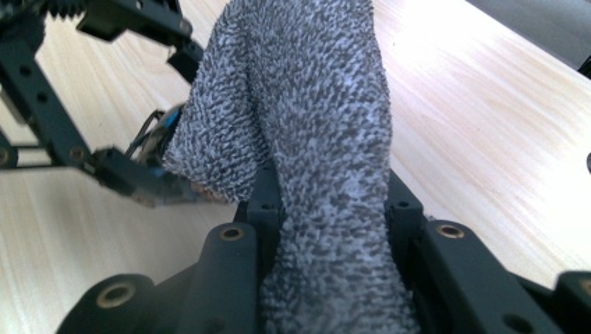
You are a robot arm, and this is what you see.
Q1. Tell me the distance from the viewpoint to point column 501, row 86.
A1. 0.296 m

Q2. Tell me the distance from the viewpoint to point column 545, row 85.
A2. 0.297 m

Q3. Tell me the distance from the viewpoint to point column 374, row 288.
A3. 0.064 m

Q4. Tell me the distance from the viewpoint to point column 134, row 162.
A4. 0.133 m

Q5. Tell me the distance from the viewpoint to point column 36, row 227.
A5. 0.220 m

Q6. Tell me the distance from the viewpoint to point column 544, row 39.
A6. 1.110 m

